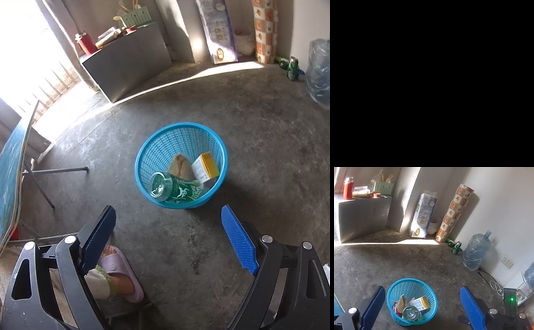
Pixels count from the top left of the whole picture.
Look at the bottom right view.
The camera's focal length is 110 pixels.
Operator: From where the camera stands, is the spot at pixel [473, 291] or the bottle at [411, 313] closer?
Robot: The bottle at [411, 313] is closest.
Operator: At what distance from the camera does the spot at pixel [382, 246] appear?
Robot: Looks like 97.8cm.
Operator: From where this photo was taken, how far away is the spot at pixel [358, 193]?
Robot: Around 72.2cm.
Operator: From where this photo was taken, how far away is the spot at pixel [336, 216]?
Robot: Close to 66.7cm.
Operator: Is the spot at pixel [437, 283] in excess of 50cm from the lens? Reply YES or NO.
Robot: YES
